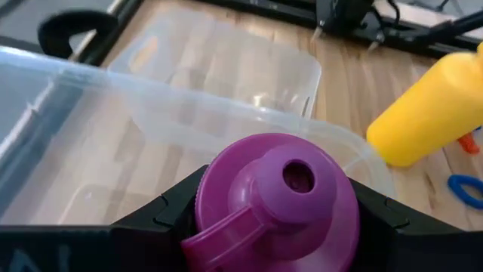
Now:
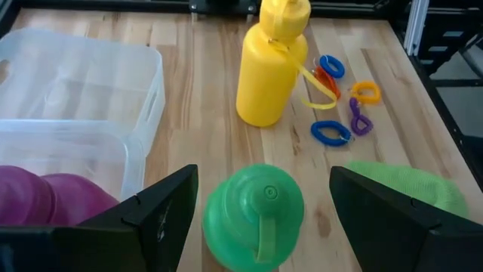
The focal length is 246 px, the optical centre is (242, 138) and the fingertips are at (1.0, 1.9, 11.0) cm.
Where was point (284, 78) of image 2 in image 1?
[474, 118]
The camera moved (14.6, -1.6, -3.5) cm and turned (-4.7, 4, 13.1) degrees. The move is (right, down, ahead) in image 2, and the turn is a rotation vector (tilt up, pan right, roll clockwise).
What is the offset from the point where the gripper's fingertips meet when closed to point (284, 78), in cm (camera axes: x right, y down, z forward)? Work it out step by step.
Same point in image 1: (474, 118)
Lens distortion: small
Without the rotation = (474, 118) rotated by (4.7, -4, -13.1) degrees = (435, 51)
Disparity in x = 435 - 284 = 151 px
Pixels from centre = 435 - 242 = 193 px
Depth = (focal length × move right - pixels from centre × move ahead) / disparity = (246 × 14.6 - 193 × (-3.5)) / 151 = (3591.6 - (-675.5)) / 151 = 4267.1 / 151 = 28.3 cm
Right of the camera = (x - centre x) × depth / focal length = (284 - 242) × 28.3 / 246 = 4.8 cm
Down from the camera = (y - centre y) × depth / focal length = (78 - 138) × 28.3 / 246 = -6.9 cm
Offset = (right, down, depth) - fingertips = (4.8, -6.9, 28.3) - (1.0, 1.9, 11.0) = (3.8, -8.8, 17.3) cm
Would the fingertips close on that exact spot? no
